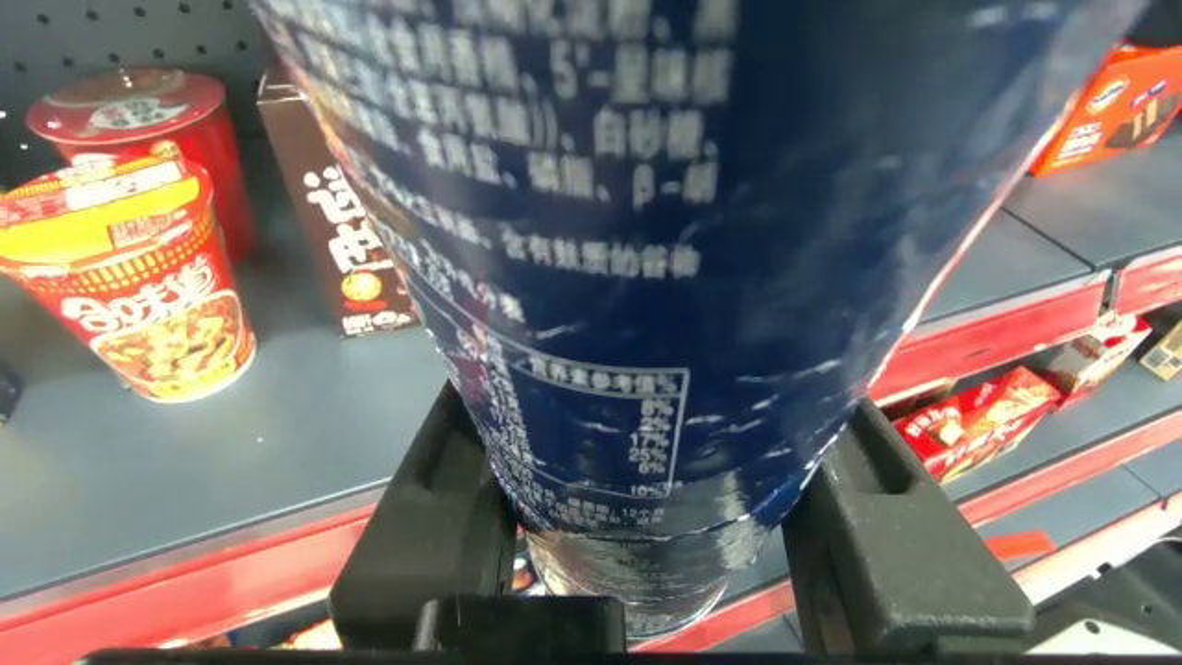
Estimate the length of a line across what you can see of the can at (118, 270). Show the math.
Physical span ≈ 12.0 cm
Opposite edges: (88, 164), (155, 400)
Span in pixels = √((155 − 88)² + (400 − 164)²) = 245 px
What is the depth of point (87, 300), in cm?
26.1
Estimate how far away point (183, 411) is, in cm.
32.2
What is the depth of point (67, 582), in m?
0.260
